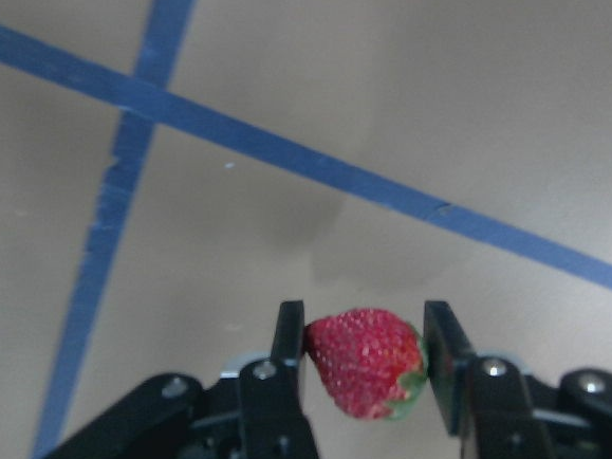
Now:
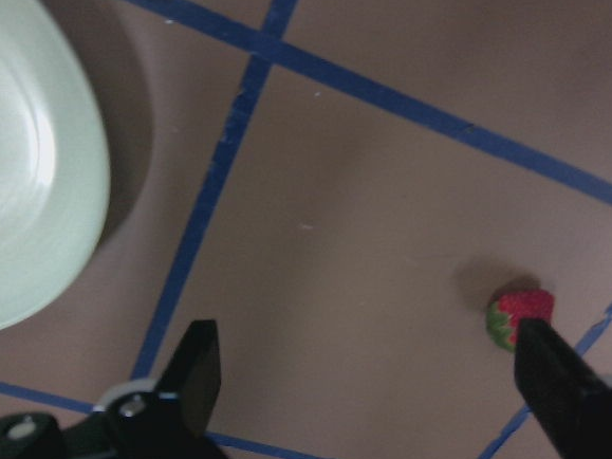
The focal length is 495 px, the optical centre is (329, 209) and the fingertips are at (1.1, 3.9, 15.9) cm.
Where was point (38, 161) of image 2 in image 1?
out of view
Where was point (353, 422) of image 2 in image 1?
out of view
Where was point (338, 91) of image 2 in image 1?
[259, 161]
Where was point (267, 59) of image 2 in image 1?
[148, 117]
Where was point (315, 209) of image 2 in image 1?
[239, 310]
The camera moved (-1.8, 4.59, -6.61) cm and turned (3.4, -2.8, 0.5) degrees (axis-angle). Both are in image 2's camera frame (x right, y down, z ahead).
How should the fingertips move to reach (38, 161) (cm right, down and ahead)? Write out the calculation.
Match in image 1: out of view, so can't triangulate
Depth ≈ 21.5 cm
Right of the camera = (x − centre x) × depth / focal length = (38 − 329) × 21.5 / 495 = -12.6 cm
Down from the camera = (y − centre y) × depth / focal length = (161 − 209) × 21.5 / 495 = -2.1 cm
From the fingertips = (right, down, depth) − fingertips = (-12.6, -2.1, 21.5) − (1.1, 3.9, 15.9) = (-13.7, -6.0, 5.6) cm
Would the fingertips close on that exact spot? no
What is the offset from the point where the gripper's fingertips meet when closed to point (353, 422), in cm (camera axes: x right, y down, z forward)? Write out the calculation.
Match in image 1: out of view, so can't triangulate
Depth ≈ 31.4 cm
Right of the camera = (x − centre x) × depth / focal length = (353 − 329) × 31.4 / 495 = 1.5 cm
Down from the camera = (y − centre y) × depth / focal length = (422 − 209) × 31.4 / 495 = 13.5 cm
From the fingertips = (right, down, depth) − fingertips = (1.5, 13.5, 31.4) − (1.1, 3.9, 15.9) = (0.4, 9.6, 15.5) cm
Would the fingertips close on that exact spot? no
